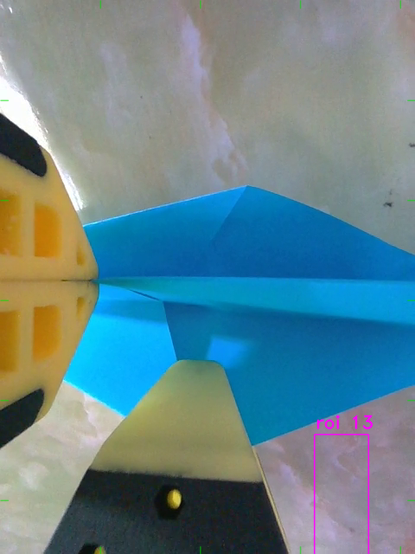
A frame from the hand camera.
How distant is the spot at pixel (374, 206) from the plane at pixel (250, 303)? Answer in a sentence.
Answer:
It comes to 4.9 cm.
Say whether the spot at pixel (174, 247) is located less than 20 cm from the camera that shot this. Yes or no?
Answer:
yes
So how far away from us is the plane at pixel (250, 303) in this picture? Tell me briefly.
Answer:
Looks like 9.7 cm.
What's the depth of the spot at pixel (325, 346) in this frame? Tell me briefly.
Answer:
Roughly 10.2 cm.
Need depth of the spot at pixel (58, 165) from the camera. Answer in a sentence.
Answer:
It's about 10.5 cm away.
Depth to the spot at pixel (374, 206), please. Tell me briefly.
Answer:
10.3 cm or so.
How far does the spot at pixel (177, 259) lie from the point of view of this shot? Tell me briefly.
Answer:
About 9.7 cm from the camera.
